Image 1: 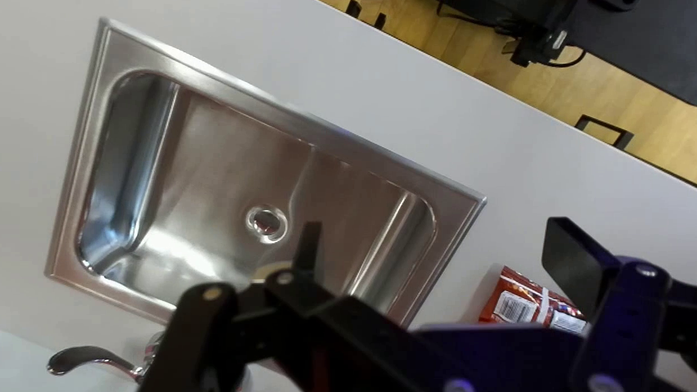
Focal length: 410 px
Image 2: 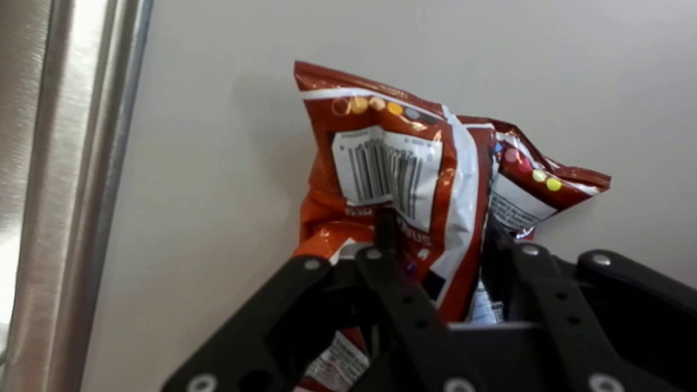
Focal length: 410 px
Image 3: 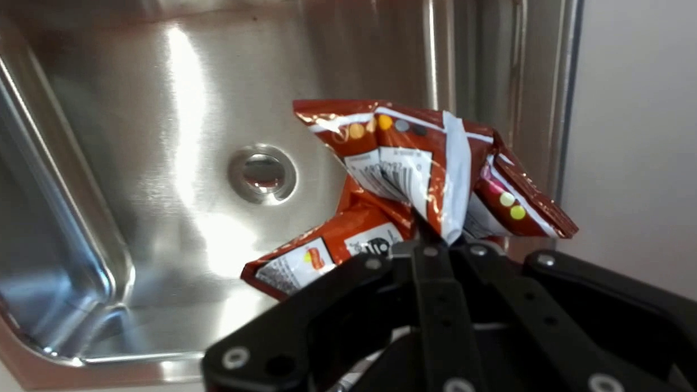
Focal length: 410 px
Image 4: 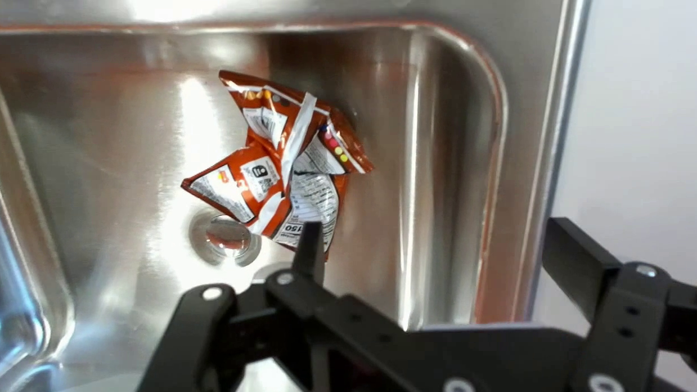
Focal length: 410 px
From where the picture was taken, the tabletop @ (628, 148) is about 0.21 meters away.
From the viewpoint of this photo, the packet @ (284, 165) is 0.27 meters away.
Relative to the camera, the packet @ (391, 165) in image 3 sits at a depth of 0.15 meters.
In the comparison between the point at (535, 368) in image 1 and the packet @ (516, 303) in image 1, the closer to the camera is the point at (535, 368) in image 1.
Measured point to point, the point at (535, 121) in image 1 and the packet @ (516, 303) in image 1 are 0.22 meters apart.
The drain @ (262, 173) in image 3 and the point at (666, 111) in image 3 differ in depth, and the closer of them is the point at (666, 111) in image 3.
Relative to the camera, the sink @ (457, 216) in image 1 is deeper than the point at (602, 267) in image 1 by 0.37 meters.
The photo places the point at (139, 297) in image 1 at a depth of 0.58 meters.
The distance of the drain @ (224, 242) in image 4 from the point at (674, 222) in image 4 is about 0.34 meters.
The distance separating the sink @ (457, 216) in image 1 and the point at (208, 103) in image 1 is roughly 0.37 meters.
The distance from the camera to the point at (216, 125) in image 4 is 0.34 meters.
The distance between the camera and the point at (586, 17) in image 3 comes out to 0.23 meters.
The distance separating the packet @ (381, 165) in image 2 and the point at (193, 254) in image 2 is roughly 0.10 meters.
